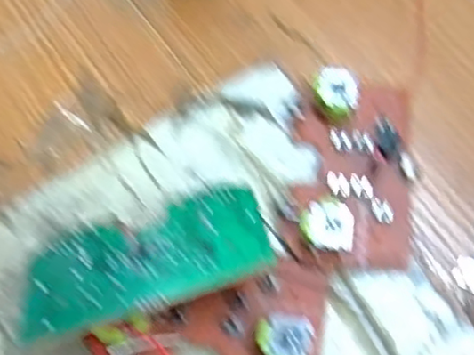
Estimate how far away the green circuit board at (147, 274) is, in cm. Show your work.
Edges: (22, 306), (267, 228)
Real span ≈ 9.9 cm
Span in the image = √((267 - 22)² + (306 - 228)²) = 257 px
Focal length ≈ 620 px
Distance from the camera = focal length · real span / span in the image = 620 · 9.9 / 257 = 23.9 cm
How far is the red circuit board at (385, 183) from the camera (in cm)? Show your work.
Edges: (362, 84), (361, 266)
Real span ≈ 8.0 cm
Span in the image = √((362 - 361)² + (266 - 84)²) = 182 px
Distance from the camera = focal length · real span / span in the image = 620 · 8.0 / 182 = 27.3 cm
